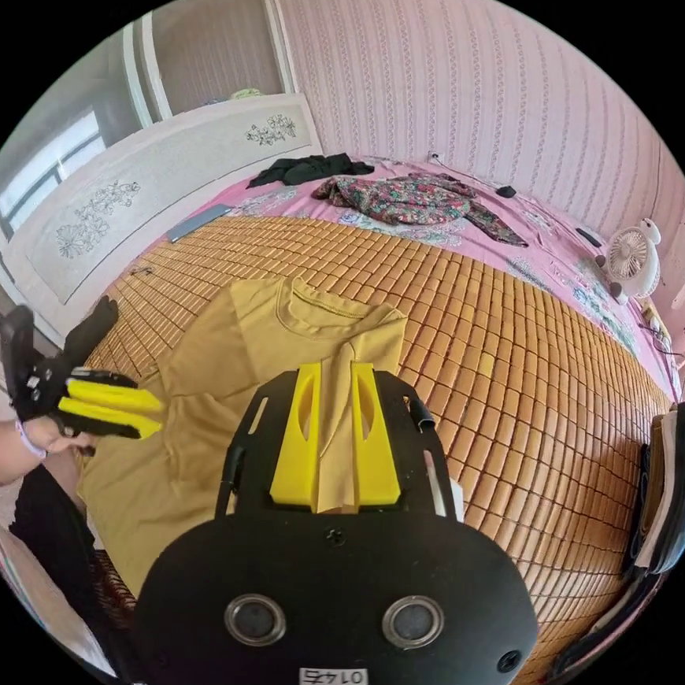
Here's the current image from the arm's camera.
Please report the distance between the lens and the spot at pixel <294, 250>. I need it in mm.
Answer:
443
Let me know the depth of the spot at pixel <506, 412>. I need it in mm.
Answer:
213
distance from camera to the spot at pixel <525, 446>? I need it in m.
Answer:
0.185
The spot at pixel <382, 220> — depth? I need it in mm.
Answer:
500
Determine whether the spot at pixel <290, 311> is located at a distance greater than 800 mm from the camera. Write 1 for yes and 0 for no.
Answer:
0
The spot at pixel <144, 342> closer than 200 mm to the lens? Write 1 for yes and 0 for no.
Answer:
0
